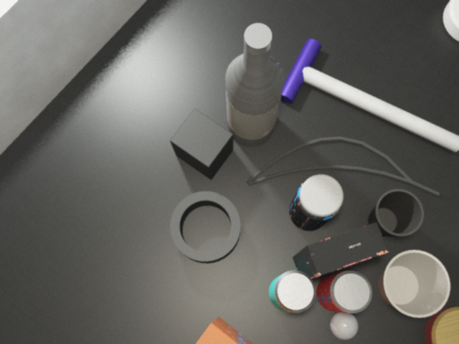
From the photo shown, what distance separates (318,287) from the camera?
0.786 meters

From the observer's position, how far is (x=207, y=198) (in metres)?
0.797

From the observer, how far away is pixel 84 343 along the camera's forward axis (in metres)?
0.797

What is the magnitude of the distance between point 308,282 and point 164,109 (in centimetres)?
37.8

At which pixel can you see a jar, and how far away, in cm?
(315, 202), 70.0 cm

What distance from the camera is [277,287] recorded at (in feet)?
2.238

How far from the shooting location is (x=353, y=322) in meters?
0.763

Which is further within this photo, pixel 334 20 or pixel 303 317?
pixel 334 20

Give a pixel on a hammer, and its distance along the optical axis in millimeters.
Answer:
(358, 98), 856 millimeters

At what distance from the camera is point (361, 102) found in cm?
85.7

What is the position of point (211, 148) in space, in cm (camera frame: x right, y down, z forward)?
(-2.6, -3.4, 77.6)

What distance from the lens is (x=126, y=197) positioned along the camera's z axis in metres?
0.848

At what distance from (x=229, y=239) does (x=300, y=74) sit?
29.2 cm

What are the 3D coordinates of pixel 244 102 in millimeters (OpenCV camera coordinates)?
(19, -88, 683)

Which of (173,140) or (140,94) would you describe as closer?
(173,140)

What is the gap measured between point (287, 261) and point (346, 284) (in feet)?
0.501

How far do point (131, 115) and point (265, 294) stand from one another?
14.10 inches

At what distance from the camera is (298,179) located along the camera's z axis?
85.1 centimetres
